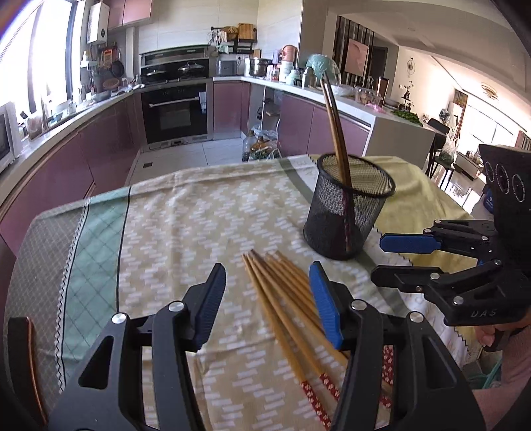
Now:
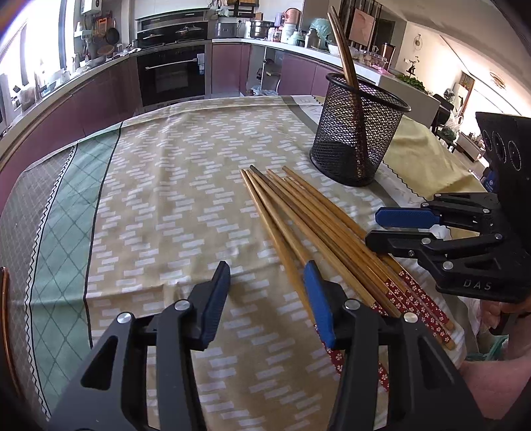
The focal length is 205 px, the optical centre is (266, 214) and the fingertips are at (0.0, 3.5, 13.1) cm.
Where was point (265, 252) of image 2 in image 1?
[263, 330]
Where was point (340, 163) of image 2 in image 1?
[329, 243]
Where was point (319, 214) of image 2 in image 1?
[306, 294]
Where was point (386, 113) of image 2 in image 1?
[372, 202]
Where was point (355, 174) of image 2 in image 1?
[344, 250]
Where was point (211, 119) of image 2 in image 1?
[213, 191]
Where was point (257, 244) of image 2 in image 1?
[256, 323]
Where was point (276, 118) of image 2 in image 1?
[274, 188]
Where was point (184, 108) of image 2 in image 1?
[187, 177]
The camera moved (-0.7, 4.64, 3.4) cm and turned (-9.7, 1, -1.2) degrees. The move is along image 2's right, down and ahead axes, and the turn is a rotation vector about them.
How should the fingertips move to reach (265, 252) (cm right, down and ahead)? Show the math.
Same point in image 1: (263, 330)
Lens distortion: too large to triangulate
Estimated depth ≈ 13.9 cm
Right of the camera = (x − centre x) × depth / focal length = (265 − 266) × 13.9 / 205 = -0.1 cm
Down from the camera = (y − centre y) × depth / focal length = (252 − 214) × 13.9 / 205 = 2.6 cm
From the fingertips = (right, down, depth) − fingertips = (-0.1, 2.6, 13.9) − (0.0, 3.5, 13.1) = (-0.1, -0.9, 0.8) cm
Between the fingers? maybe
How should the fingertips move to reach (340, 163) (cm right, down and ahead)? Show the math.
Same point in image 1: (329, 243)
Lens distortion: too large to triangulate
Estimated depth ≈ 18.7 cm
Right of the camera ≈ 7.2 cm
Down from the camera ≈ -5.0 cm
From the fingertips = (right, down, depth) − fingertips = (7.2, -5.0, 18.7) − (0.0, 3.5, 13.1) = (7.2, -8.5, 5.6) cm
Between the fingers? no
